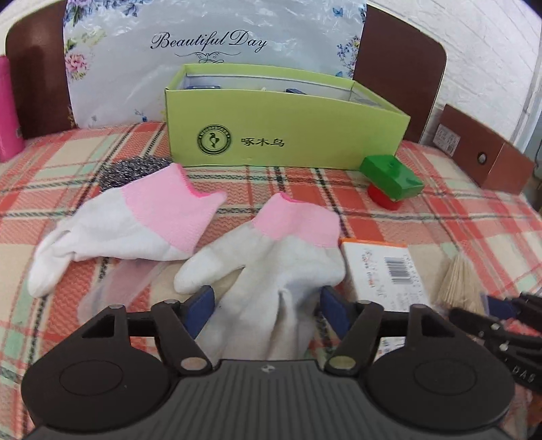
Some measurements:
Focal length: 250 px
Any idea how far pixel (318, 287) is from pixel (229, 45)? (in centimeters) approx. 35.2 cm
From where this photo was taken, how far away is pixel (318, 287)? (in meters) approx. 0.155 m
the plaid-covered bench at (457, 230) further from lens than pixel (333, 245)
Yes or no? yes
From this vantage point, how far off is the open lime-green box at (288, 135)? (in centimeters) approx. 25.4 cm
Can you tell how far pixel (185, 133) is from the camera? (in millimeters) approx. 230 mm
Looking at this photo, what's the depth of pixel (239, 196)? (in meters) approx. 0.237 m
